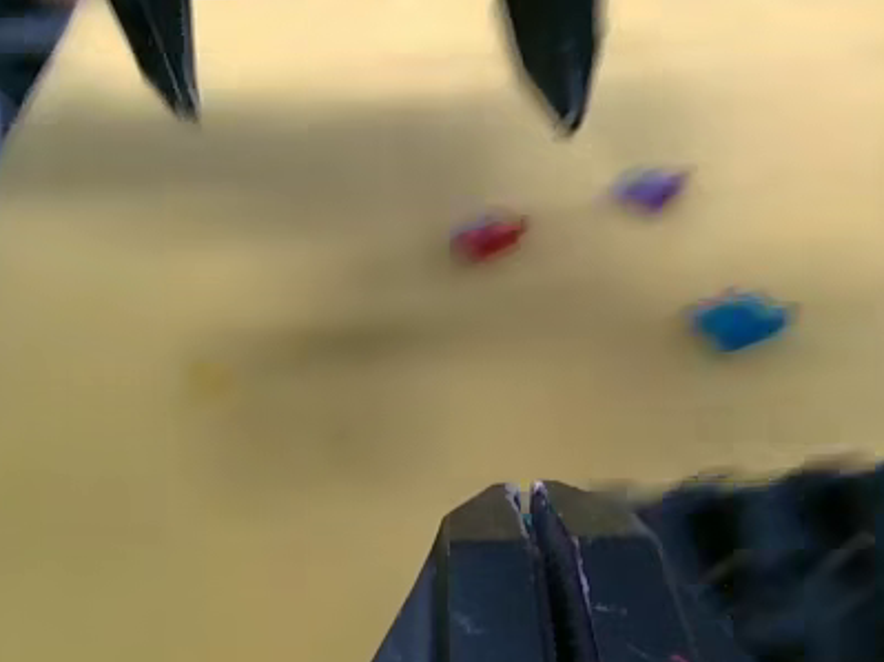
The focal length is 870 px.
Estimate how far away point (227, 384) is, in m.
0.209
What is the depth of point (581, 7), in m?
0.191
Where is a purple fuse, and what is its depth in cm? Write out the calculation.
Location: (648, 189)
Opposite edges: (612, 192), (683, 192)
Size in pixels = 683 - 612 = 71 px
Actual size ≈ 2.1 cm
Distance from the camera = focal length * actual size / size in pixels = 870 * 2.1 / 71 = 25.7 cm
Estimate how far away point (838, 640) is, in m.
0.118
